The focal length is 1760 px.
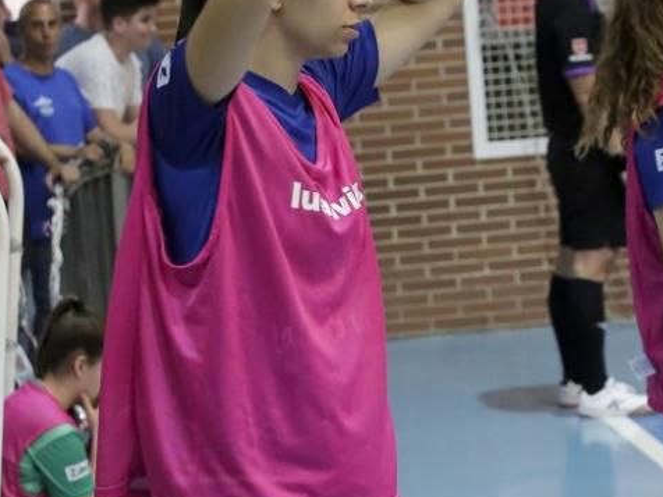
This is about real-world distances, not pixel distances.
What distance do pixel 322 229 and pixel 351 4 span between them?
29 centimetres

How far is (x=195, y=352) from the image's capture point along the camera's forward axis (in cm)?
222

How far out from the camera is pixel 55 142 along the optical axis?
7.33m

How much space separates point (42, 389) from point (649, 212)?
6.96 feet

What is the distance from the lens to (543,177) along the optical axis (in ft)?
33.1

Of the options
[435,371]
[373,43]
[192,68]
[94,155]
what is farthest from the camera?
[435,371]

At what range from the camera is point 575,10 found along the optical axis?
725 centimetres

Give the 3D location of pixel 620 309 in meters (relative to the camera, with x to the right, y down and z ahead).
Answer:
(1.65, 0.35, 10.10)

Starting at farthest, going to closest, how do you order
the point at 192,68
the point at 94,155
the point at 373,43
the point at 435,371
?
the point at 435,371 > the point at 94,155 > the point at 373,43 > the point at 192,68

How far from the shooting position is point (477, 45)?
396 inches

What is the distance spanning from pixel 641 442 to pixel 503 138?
3658 millimetres

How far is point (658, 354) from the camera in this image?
10.6 feet

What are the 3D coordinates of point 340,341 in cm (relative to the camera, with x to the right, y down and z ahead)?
(1, 12, 225)

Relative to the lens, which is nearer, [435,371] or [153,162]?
[153,162]

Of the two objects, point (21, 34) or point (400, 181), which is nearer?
point (21, 34)

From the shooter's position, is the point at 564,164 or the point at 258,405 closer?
the point at 258,405

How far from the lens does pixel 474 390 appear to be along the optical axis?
817cm

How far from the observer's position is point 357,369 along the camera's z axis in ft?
7.42

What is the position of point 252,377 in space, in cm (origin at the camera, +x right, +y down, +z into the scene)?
(-10, 16, 221)

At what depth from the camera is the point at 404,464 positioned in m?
6.68

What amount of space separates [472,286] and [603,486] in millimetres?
4087

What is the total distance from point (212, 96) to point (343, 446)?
0.48m

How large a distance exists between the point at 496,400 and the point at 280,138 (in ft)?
18.9
